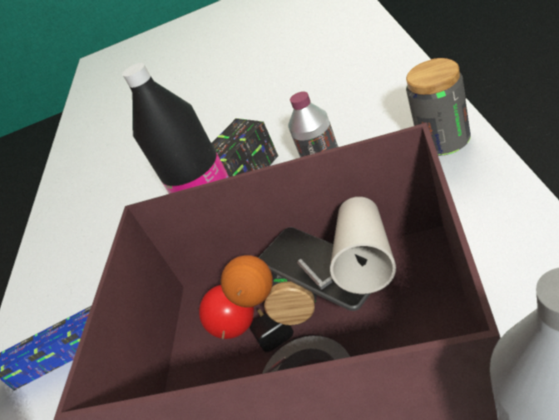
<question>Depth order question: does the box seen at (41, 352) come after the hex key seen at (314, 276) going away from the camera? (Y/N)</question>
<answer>Y</answer>
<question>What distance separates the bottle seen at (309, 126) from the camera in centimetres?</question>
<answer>Roughly 84.8cm from the viewpoint.</answer>
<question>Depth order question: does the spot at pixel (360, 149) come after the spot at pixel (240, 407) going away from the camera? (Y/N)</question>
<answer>Y</answer>
